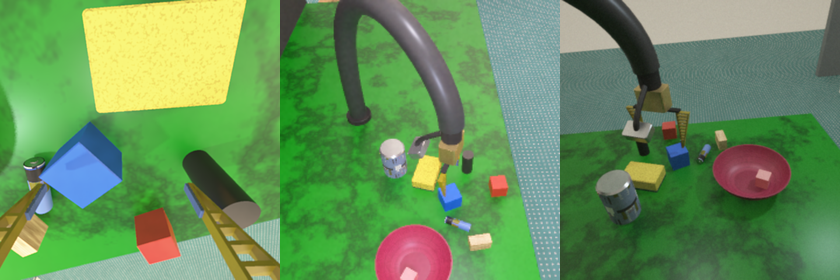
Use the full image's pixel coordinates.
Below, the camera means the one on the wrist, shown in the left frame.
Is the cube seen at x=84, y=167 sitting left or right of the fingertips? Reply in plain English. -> Relative to the gripper, the cube seen at x=84, y=167 is on the left.
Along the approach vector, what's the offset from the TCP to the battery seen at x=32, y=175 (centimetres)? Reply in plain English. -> The remaining forward travel before the fingers are even with the battery seen at x=32, y=175 is 4.7 centimetres.
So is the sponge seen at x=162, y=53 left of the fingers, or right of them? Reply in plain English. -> Relative to the end effector, the sponge seen at x=162, y=53 falls on the right.
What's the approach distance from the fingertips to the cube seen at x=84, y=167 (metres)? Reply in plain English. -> Along the tool axis, the cube seen at x=84, y=167 sits beyond the tool tip by 0.016 metres.
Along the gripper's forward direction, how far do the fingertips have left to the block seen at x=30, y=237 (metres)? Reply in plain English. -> Projected onto the approach axis, the distance from the fingertips to the block seen at x=30, y=237 comes to 0.043 metres.
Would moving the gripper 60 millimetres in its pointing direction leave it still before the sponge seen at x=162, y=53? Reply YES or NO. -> NO
